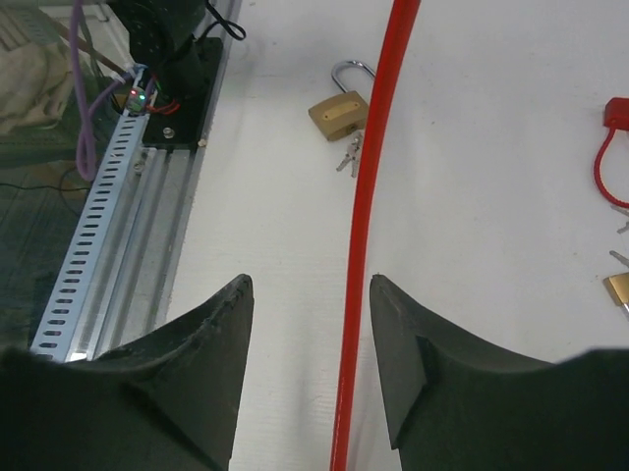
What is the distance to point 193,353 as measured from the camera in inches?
2.98

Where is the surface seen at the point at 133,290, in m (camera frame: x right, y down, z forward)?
(-0.185, 0.054, 0.386)

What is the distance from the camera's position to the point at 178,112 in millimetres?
482

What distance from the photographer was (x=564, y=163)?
0.42 m

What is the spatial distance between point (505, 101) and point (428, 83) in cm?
9.6

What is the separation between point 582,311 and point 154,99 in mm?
543

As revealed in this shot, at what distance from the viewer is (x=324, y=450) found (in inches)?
12.13

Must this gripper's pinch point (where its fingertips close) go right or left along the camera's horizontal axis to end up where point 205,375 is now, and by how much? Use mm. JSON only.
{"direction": "left", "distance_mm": 22}

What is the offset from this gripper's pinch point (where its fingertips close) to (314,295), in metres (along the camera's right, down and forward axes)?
(0.000, 0.038, 0.219)

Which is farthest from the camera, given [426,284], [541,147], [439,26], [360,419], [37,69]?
[37,69]

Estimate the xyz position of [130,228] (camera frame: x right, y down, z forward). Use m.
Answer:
(-0.204, -0.011, 0.419)

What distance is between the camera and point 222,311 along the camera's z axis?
0.10 metres

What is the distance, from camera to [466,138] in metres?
0.44

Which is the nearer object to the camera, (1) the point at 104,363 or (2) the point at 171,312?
(1) the point at 104,363

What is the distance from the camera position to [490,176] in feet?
1.37

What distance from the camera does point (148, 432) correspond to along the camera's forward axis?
6.0cm

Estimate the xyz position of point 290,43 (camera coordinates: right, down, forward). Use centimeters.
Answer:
(-3.6, -27.6, 54.0)

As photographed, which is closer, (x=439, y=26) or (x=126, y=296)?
(x=126, y=296)

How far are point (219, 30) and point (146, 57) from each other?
176 millimetres

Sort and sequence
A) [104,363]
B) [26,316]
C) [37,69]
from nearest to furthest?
[104,363], [26,316], [37,69]

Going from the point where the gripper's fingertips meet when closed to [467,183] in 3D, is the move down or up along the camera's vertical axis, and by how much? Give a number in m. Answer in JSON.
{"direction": "up", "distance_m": 0.077}

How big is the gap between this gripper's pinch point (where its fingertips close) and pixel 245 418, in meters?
0.23

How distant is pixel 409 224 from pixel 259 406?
0.23 m

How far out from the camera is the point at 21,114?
74.8 cm

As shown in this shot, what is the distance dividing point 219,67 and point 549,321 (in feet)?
1.62

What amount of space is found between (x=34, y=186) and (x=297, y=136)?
0.57 meters
